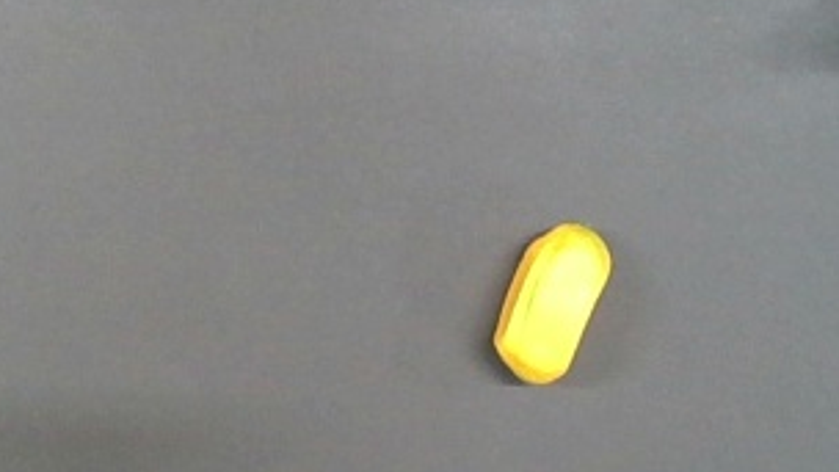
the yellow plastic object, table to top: 0.039 meters
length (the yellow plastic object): 0.080 meters
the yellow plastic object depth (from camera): 0.525 meters
